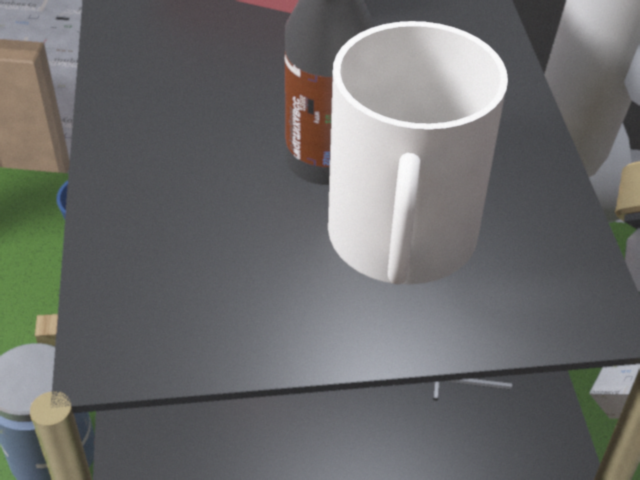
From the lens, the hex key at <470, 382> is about 681 millimetres away.
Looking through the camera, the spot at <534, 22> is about 2375 millimetres away.
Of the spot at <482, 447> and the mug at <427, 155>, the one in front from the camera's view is the mug at <427, 155>.
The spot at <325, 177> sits 613 millimetres from the camera.
